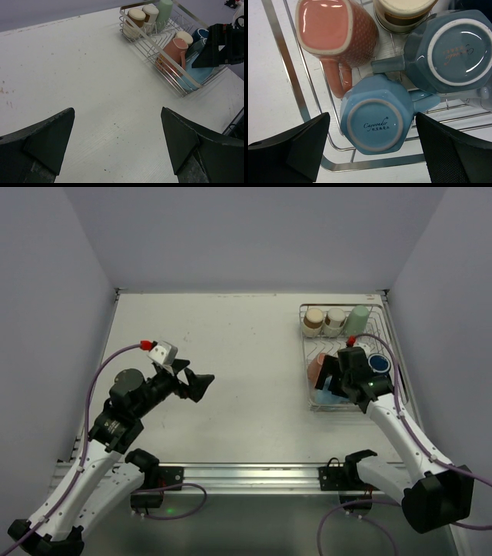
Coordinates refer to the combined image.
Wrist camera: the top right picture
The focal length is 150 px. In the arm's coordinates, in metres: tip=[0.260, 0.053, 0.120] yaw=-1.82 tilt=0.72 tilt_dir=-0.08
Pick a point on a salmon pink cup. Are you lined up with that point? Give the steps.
Salmon pink cup: at (335, 29)
Where the gripper would land if lowered vertically: (371, 112)
Error right in the picture: about -0.026 m
Error up in the picture: about 0.074 m
Picture right, in the arm's axes = (cos(yaw), sin(yaw)) = (cos(-1.82), sin(-1.82)) = (-0.247, -0.969)
Picture up, in the arm's axes = (-sin(yaw), cos(yaw)) = (0.969, -0.247)
Move = error right * picture right + error up * picture up = -0.026 * (-0.247, -0.969) + 0.074 * (0.969, -0.247) = (0.078, 0.007) m
Goal = tip + move = (0.260, 0.053) + (0.078, 0.007) = (0.338, 0.060) m
Distance to move = sqrt(0.078^2 + 0.007^2) = 0.078 m
Lined up (within 0.02 m)? 0.078 >= 0.02, so no
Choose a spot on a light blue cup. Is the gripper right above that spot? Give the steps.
Light blue cup: at (375, 120)
Where the gripper would land if lowered vertically: (371, 112)
Error right in the picture: about 0.007 m
Error up in the picture: about 0.000 m
Picture right, in the arm's axes = (cos(yaw), sin(yaw)) = (cos(-1.82), sin(-1.82)) = (-0.247, -0.969)
Picture up, in the arm's axes = (-sin(yaw), cos(yaw)) = (0.969, -0.247)
Move = error right * picture right + error up * picture up = 0.007 * (-0.247, -0.969) + 0.000 * (0.969, -0.247) = (-0.002, -0.007) m
Goal = tip + move = (0.260, 0.053) + (-0.002, -0.007) = (0.258, 0.046) m
Distance to move = sqrt((-0.002)^2 + (-0.007)^2) = 0.007 m
Lined up (within 0.02 m)? 0.007 < 0.02, so yes
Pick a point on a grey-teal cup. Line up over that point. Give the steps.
Grey-teal cup: at (453, 53)
Where the gripper would land if lowered vertically: (371, 112)
Error right in the picture: about 0.065 m
Error up in the picture: about 0.054 m
Picture right, in the arm's axes = (cos(yaw), sin(yaw)) = (cos(-1.82), sin(-1.82)) = (-0.247, -0.969)
Picture up, in the arm's axes = (-sin(yaw), cos(yaw)) = (0.969, -0.247)
Move = error right * picture right + error up * picture up = 0.065 * (-0.247, -0.969) + 0.054 * (0.969, -0.247) = (0.036, -0.076) m
Goal = tip + move = (0.260, 0.053) + (0.036, -0.076) = (0.296, -0.023) m
Distance to move = sqrt(0.036^2 + (-0.076)^2) = 0.084 m
Lined up to begin with (within 0.02 m)? 0.084 >= 0.02, so no
